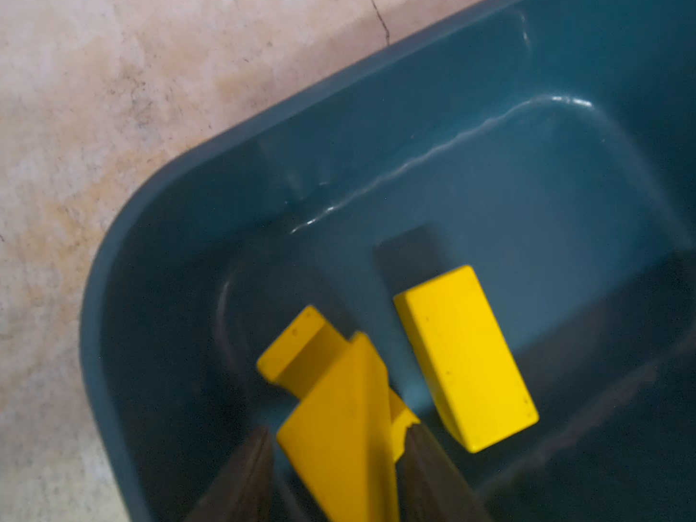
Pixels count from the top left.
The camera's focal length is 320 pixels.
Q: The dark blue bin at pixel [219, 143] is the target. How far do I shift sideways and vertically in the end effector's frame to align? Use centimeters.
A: You'd move 3.3 cm left and 7.4 cm up.
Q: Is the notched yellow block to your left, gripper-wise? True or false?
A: True.
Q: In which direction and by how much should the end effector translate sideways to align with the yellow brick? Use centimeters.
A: Approximately 4.8 cm right.
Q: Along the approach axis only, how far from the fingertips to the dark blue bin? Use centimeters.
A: 3.3 cm.
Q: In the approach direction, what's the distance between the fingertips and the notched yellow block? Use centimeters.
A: 2.9 cm forward.
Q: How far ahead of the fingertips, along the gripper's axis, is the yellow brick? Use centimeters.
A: The yellow brick: 2.8 cm.
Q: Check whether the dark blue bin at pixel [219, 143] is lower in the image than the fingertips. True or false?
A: False.
